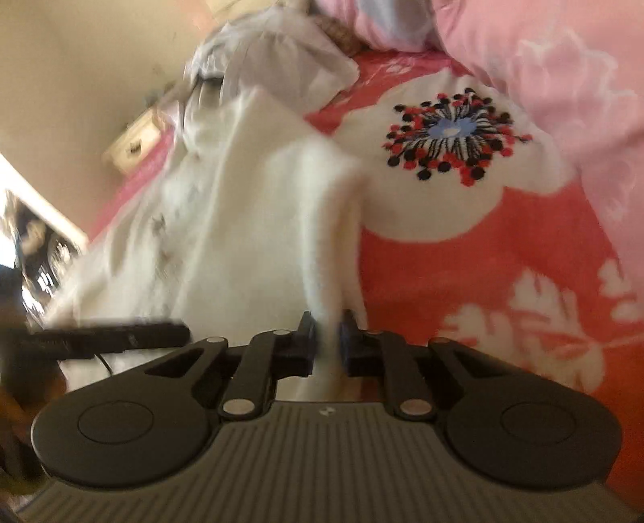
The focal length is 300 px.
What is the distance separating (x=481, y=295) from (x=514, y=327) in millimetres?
23

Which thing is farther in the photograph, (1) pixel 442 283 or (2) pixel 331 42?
(2) pixel 331 42

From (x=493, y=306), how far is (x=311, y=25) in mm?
382

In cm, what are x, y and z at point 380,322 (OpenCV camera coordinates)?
(2.6, 2.9, 14.8)

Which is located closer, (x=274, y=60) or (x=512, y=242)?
(x=512, y=242)

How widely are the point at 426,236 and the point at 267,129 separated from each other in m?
0.138

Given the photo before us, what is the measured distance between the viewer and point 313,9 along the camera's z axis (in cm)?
30.6

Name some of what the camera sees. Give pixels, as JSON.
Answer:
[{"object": "small bedside cabinet", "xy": [134, 145]}]

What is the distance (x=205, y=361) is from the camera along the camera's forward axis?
75mm

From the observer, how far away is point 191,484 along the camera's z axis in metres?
0.036

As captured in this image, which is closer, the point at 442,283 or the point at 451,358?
the point at 451,358

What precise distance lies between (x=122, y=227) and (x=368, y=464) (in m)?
0.462

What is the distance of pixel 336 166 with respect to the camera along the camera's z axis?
0.150 m

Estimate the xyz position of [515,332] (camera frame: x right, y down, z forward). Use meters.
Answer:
(0.084, 0.031, 0.114)

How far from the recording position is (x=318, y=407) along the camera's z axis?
0.061 meters

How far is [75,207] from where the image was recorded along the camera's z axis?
1144mm

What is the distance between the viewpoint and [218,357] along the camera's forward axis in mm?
80

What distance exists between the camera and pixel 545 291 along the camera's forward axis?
0.380 ft
